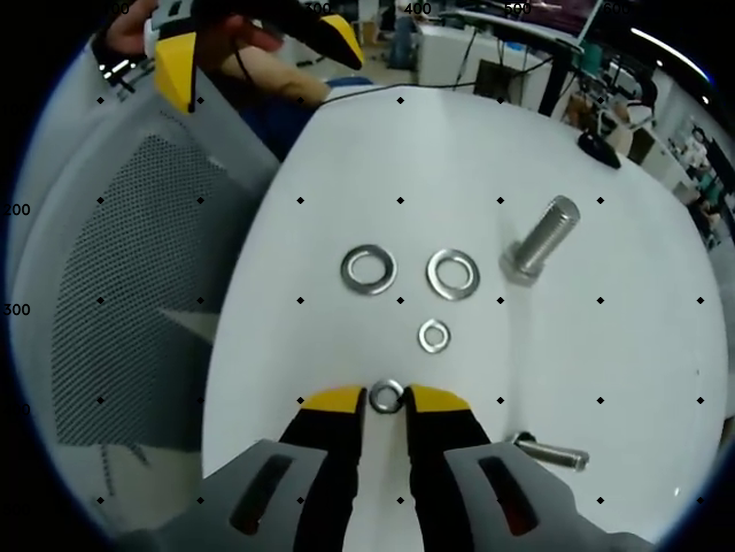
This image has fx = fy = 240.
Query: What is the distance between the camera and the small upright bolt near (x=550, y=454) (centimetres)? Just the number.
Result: 6.7
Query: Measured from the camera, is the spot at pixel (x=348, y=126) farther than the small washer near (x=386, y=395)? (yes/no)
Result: Yes
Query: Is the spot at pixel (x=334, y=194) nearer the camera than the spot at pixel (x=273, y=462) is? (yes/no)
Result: No
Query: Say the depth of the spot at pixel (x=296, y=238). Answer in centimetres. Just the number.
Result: 17.1
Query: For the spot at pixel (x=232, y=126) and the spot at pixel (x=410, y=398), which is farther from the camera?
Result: spot at pixel (x=232, y=126)
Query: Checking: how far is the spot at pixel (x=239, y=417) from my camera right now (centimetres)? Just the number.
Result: 11.6
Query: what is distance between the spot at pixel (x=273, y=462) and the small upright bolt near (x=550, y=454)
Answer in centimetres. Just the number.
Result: 11.3
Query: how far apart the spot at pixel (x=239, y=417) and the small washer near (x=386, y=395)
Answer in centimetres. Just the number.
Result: 9.2
